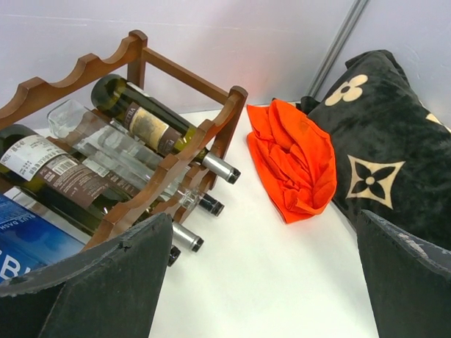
approach-axis distance from fingertips to the bottle at <16, 152> (cm):
20
lateral correction for the bottle at <16, 152>:
left
